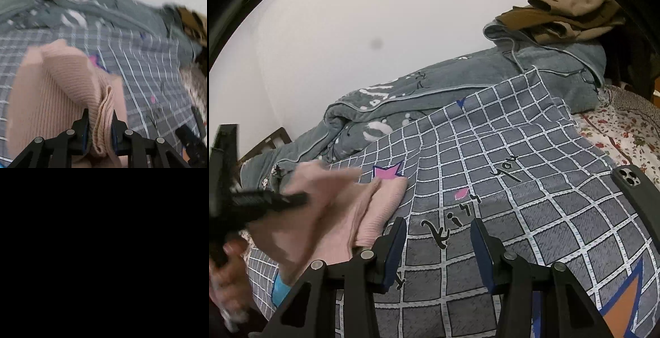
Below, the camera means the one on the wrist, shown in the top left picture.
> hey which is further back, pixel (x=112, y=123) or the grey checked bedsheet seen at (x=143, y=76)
The grey checked bedsheet seen at (x=143, y=76)
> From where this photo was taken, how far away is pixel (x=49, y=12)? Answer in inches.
10.8 in
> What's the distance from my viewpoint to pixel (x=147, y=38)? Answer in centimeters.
36.5 cm
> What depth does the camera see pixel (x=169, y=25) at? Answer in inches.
15.8 in
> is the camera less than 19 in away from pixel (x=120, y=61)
Yes
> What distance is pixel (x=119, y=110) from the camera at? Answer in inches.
7.4 in
